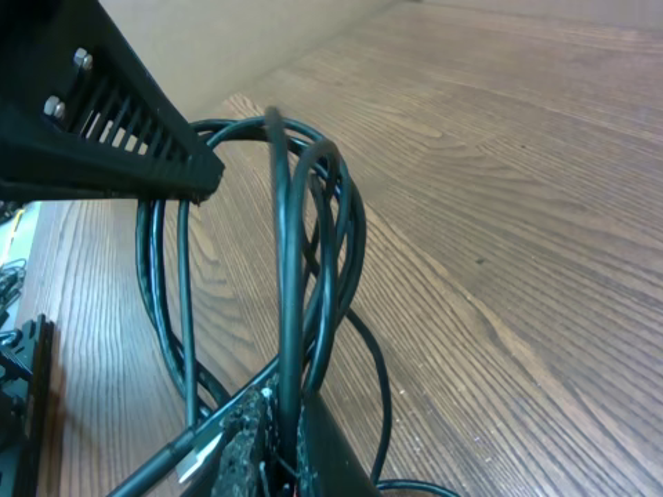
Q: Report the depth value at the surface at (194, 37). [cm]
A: about 77.0 centimetres
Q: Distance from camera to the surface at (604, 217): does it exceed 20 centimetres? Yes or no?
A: yes
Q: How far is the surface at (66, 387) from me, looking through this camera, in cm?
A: about 40.5 centimetres
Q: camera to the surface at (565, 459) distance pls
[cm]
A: about 24.8 centimetres
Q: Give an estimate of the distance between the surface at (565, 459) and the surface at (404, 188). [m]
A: about 0.279 metres
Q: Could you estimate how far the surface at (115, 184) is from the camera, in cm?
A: about 14.6 centimetres
